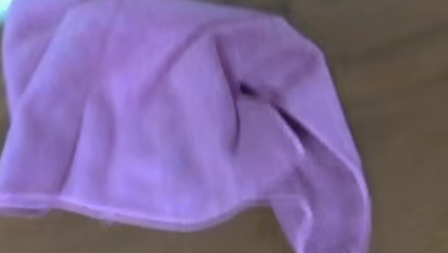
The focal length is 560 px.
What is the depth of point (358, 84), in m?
0.344
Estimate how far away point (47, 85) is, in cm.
31.6
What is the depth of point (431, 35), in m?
0.354
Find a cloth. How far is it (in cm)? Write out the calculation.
Position in the image: (179, 122)
Opposite edges: (5, 82), (355, 149)
Apparent span = sqrt((355 - 5)**2 + (149 - 82)**2) = 356 px
Physical span ~ 20.9 cm
Depth = focal length * physical span / apparent span = 560 * 20.9 / 356 = 32.9 cm
